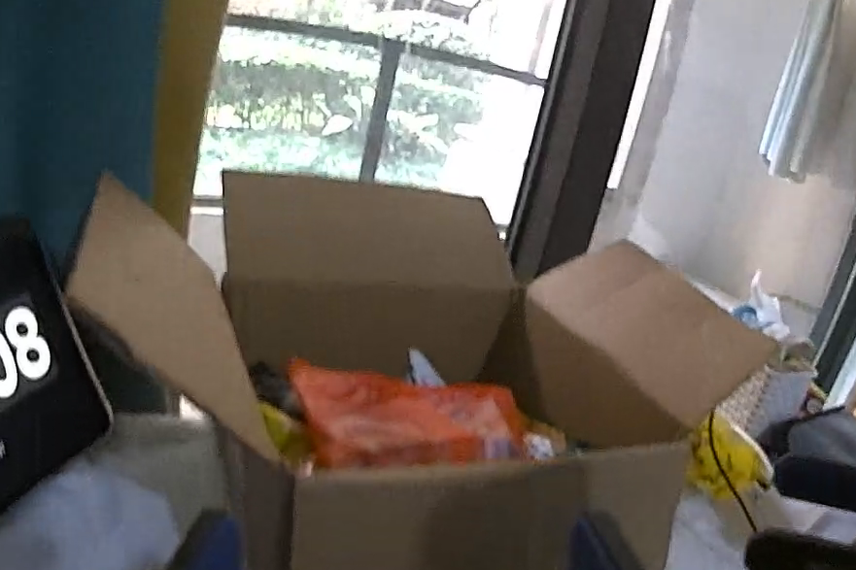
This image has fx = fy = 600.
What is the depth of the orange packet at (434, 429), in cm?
34.4
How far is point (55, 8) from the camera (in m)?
0.260
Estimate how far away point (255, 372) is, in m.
0.468
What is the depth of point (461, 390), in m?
0.398
